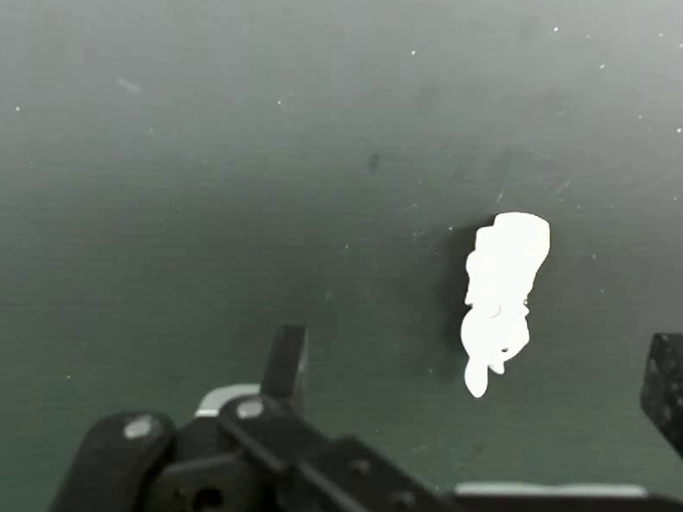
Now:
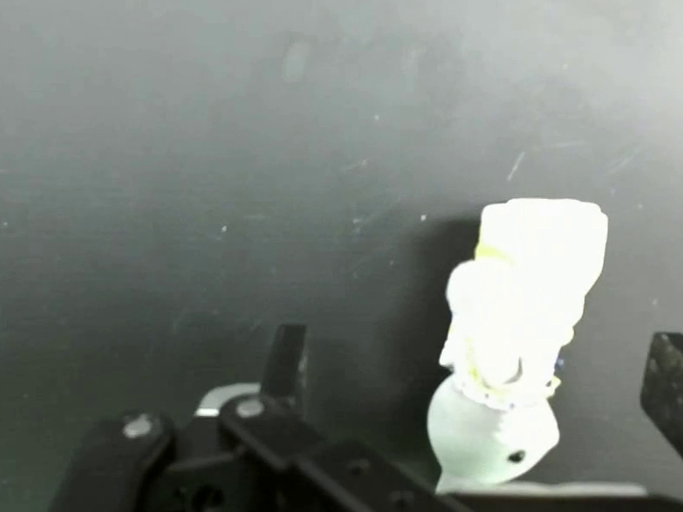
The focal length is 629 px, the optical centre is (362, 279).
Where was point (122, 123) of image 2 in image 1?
[295, 201]
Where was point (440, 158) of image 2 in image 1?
[458, 195]
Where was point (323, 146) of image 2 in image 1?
[395, 198]
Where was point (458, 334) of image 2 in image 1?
[473, 288]
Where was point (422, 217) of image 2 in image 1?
[451, 226]
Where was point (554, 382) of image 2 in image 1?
[524, 310]
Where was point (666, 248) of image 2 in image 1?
[598, 225]
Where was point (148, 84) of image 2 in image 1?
[306, 181]
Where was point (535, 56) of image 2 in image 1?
[507, 135]
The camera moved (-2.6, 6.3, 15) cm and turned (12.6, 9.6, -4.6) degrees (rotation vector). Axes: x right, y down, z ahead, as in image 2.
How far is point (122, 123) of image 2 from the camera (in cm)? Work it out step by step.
In image 1: (295, 201)
Lens distortion: small
Corrected for the turn = (295, 201) rotated by (-12.6, -9.6, 4.6) degrees = (187, 330)
Parallax in y = 330 - 123 = 207 px
Pixels from centre = 330 - 279 = 51 px
Depth = (focal length × move down - pixels from centre × move ahead) / parallax = (629 × 6.3 - 51 × 15) / 207 = (3962.7 - 765) / 207 = 3197.7 / 207 = 15.4 cm
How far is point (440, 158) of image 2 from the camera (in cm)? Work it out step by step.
In image 1: (458, 195)
Lens distortion: small
Corrected for the turn = (458, 195) rotated by (-12.6, -9.6, 4.6) degrees = (352, 338)
Parallax in y = 338 - 158 = 180 px
Pixels from centre = 338 - 279 = 59 px
Depth = (focal length × move down - pixels from centre × move ahead) / parallax = (629 × 6.3 - 59 × 15) / 180 = (3962.7 - 885) / 180 = 3077.7 / 180 = 17.1 cm
